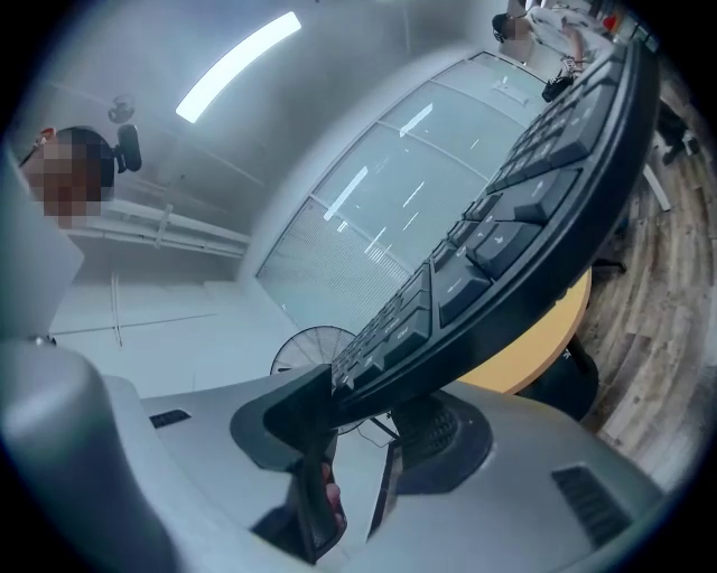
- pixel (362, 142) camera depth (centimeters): 136
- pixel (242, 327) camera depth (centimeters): 130
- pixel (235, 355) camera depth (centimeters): 106
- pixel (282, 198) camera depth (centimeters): 154
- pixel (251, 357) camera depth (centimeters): 114
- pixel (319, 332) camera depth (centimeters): 117
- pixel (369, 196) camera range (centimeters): 135
